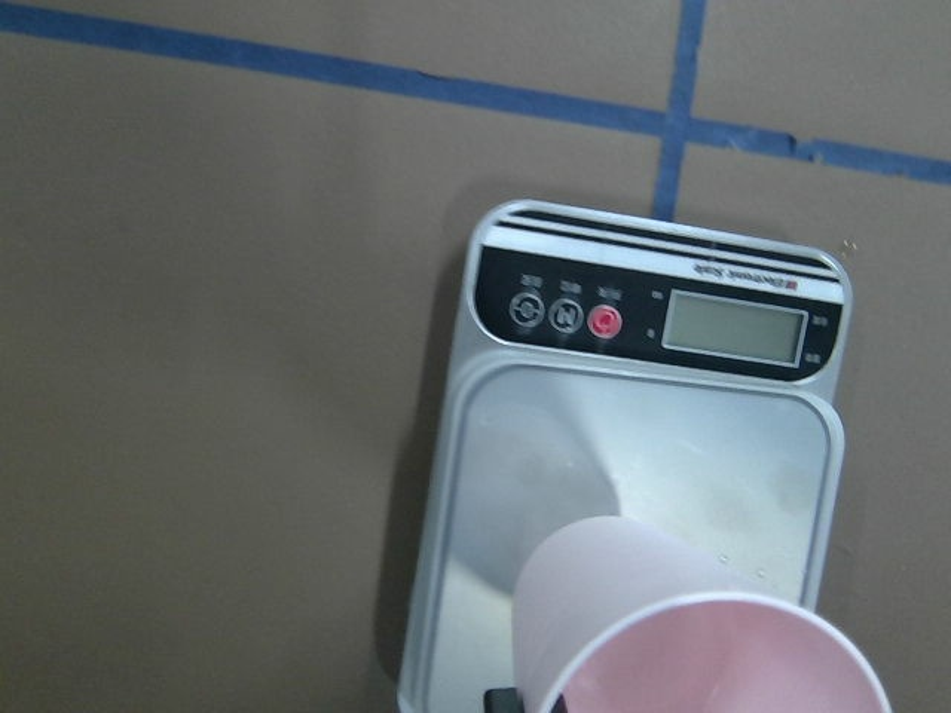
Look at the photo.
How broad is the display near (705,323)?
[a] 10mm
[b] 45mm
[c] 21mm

[c] 21mm

